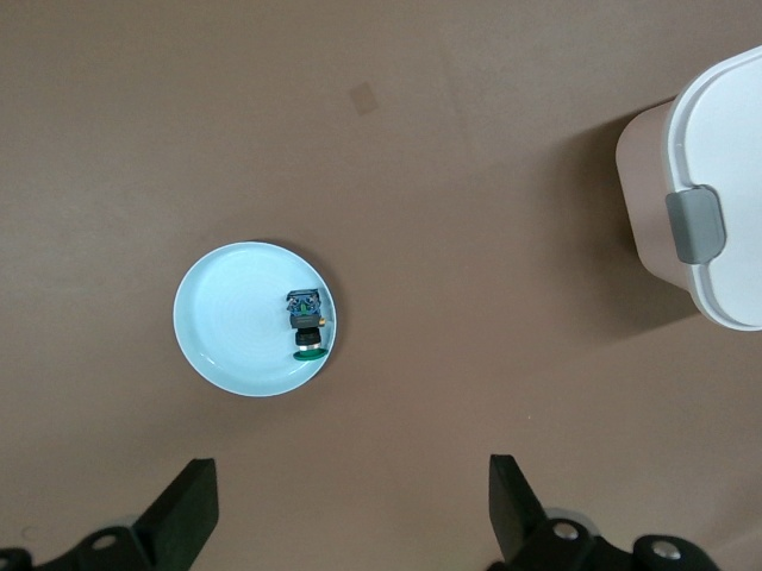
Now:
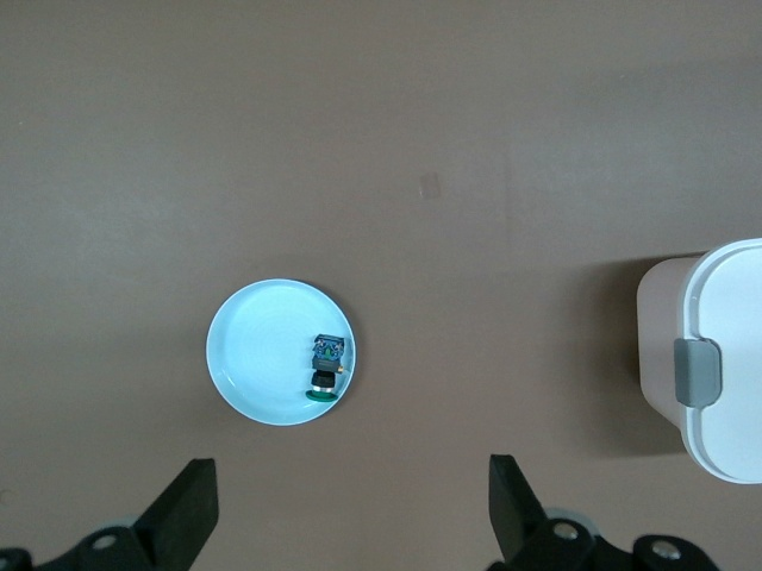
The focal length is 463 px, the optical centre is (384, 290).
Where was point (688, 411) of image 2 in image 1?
[694, 269]
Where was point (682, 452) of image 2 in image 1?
[695, 314]
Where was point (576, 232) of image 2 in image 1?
[536, 108]
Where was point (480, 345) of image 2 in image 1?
[462, 258]
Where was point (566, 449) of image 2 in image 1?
[575, 341]
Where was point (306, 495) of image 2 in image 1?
[325, 455]
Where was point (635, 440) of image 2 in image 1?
[644, 314]
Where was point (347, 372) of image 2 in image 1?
[330, 323]
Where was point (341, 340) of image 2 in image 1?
[314, 292]
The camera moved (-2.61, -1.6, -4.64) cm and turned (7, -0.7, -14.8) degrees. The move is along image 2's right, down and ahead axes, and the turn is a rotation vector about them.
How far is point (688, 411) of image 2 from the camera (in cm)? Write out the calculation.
Match in image 1: (694, 269)
Lens distortion: small
With the camera's turn undone = (694, 269) rotated by (-7, 0.7, 14.8) degrees = (694, 408)
Disparity in x = 694 - 688 = 6 px, too small to triangulate
Depth ≈ 43.5 cm
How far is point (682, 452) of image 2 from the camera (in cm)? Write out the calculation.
Match in image 1: (695, 314)
Lens distortion: small
With the camera's turn undone = (695, 314) rotated by (-7, 0.7, 14.8) degrees = (687, 454)
Disparity in x = 687 - 682 = 5 px, too small to triangulate
Depth ≈ 59.1 cm
